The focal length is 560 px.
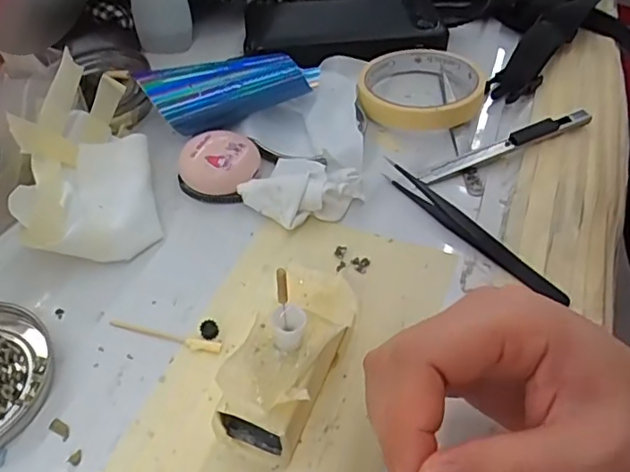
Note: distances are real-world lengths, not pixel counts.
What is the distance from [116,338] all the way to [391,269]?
0.147 meters

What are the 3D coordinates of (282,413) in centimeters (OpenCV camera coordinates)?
(-1.3, 6.8, 21.6)

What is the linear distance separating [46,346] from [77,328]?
16mm

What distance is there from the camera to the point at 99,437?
24.6 centimetres

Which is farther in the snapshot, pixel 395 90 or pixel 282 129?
pixel 395 90

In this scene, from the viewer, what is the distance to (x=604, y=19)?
470 mm

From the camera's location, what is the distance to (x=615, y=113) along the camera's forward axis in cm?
40.3

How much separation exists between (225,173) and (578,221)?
0.684ft

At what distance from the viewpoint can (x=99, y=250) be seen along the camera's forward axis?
29.9cm

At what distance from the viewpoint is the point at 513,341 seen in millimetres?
179

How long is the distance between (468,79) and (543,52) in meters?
0.063

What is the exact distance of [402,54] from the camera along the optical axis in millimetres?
432

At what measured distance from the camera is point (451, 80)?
1.400ft

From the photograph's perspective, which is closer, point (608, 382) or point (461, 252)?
point (608, 382)

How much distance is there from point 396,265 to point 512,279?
0.062 m

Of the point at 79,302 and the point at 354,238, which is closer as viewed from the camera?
the point at 79,302

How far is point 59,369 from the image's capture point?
267 millimetres

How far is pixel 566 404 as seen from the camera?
0.588ft

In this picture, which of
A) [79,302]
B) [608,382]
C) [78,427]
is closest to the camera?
[608,382]

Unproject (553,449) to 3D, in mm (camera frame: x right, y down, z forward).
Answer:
(70, 62, 165)

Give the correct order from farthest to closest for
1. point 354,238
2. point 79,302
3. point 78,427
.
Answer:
point 354,238 > point 79,302 > point 78,427

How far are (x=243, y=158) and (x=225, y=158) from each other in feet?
0.038

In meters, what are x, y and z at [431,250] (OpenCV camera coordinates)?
(0.065, 0.008, 0.316)
